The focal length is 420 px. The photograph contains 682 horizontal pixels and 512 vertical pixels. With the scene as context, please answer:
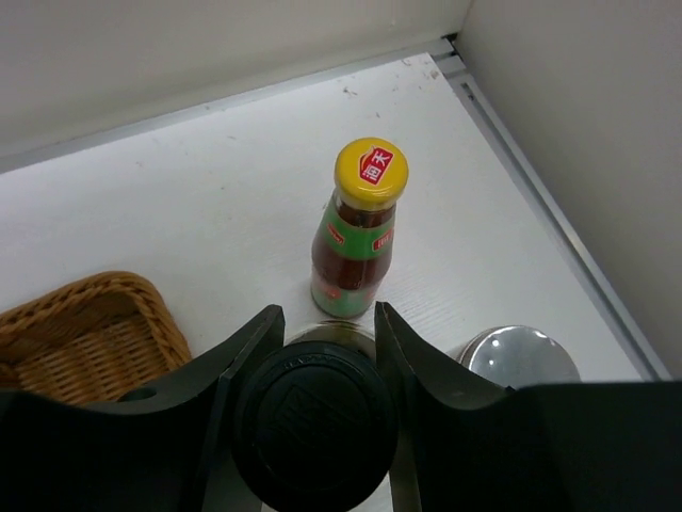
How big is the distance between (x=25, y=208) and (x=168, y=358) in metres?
0.222

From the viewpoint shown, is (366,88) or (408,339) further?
(366,88)

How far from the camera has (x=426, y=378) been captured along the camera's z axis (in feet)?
0.266

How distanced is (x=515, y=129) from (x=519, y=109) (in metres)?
0.023

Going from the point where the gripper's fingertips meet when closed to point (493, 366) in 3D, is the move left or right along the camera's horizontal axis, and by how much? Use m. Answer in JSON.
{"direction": "right", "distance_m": 0.076}

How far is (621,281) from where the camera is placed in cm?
40.9

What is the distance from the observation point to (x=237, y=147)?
408mm

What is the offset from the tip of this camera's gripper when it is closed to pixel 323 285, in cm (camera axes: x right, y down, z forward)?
(-0.8, -0.2, 13.2)

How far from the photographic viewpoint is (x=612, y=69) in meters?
0.354

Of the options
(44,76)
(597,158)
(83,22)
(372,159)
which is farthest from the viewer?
(597,158)

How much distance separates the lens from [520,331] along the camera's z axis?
201 mm

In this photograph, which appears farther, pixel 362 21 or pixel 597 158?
pixel 362 21

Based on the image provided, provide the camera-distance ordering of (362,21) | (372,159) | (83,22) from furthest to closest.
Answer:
(362,21) > (83,22) > (372,159)

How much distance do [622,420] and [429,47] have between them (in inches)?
21.16

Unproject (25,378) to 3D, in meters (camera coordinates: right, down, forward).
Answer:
(-0.235, 0.087, 0.306)

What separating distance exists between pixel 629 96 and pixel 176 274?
0.412 meters

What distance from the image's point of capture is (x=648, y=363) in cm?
38.0

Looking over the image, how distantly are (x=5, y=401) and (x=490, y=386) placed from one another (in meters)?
0.070

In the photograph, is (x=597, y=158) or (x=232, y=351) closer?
(x=232, y=351)

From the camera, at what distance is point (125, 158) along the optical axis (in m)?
0.394

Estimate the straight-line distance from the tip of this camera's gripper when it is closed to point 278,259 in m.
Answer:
0.226

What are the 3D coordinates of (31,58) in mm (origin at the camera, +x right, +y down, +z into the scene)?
(-252, -163, 335)

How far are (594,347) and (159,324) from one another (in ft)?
1.158

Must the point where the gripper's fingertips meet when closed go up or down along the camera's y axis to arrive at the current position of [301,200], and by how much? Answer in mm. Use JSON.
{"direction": "up", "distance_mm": 75}

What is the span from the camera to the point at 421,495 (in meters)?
0.067

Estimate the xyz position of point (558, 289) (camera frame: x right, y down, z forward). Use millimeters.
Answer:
(197, 27, 379)

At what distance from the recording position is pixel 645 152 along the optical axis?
0.353 metres
